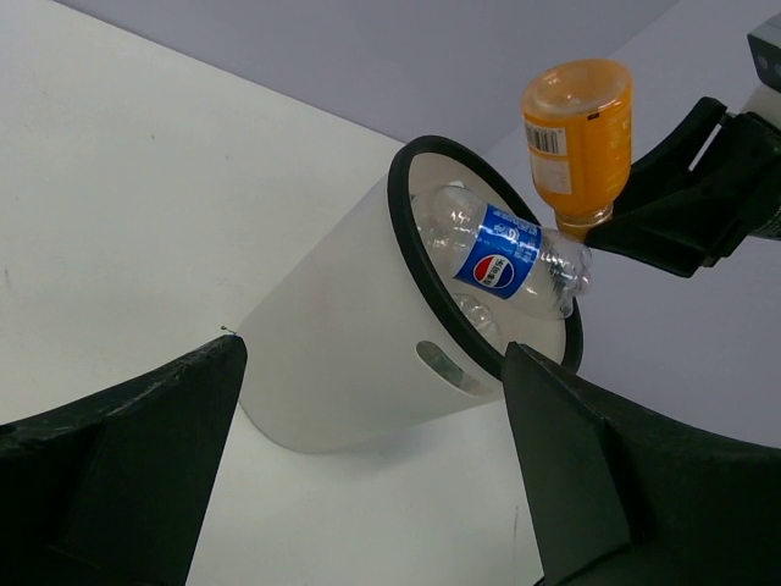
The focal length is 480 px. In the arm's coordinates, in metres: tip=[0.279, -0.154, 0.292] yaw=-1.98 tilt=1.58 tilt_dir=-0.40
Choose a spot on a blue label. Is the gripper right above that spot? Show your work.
Blue label: pixel (505, 250)
Going straight down, the gripper lands at: (92, 525)
Offset right in the picture ≈ 0.121 m
Offset up in the picture ≈ 0.140 m
Picture right, in the arm's axes = (cos(yaw), sin(yaw)) = (cos(-1.98), sin(-1.98)) = (-0.398, -0.917)
Picture up, in the arm's axes = (-sin(yaw), cos(yaw)) = (0.917, -0.398)
Move = offset right * picture right + offset up * picture up = 0.121 * (-0.398, -0.917) + 0.140 * (0.917, -0.398) = (0.080, -0.167) m
Target = tip + move = (0.279, -0.154) + (0.080, -0.167) = (0.359, -0.321) m
Distance to move = sqrt(0.080^2 + (-0.167)^2) = 0.185 m
Lined up (within 0.02 m)? 0.185 >= 0.02, so no
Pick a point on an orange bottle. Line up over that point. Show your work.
Orange bottle: pixel (579, 103)
Going straight down, the gripper lands at: (92, 525)
Offset right in the picture ≈ 0.094 m
Offset up in the picture ≈ 0.183 m
Picture right, in the arm's axes = (cos(yaw), sin(yaw)) = (cos(-1.98), sin(-1.98)) = (-0.398, -0.917)
Picture up, in the arm's axes = (-sin(yaw), cos(yaw)) = (0.917, -0.398)
Move = offset right * picture right + offset up * picture up = 0.094 * (-0.398, -0.917) + 0.183 * (0.917, -0.398) = (0.130, -0.159) m
Target = tip + move = (0.279, -0.154) + (0.130, -0.159) = (0.409, -0.313) m
Distance to move = sqrt(0.130^2 + (-0.159)^2) = 0.205 m
Lined up before the move (within 0.02 m)? 0.205 >= 0.02, so no
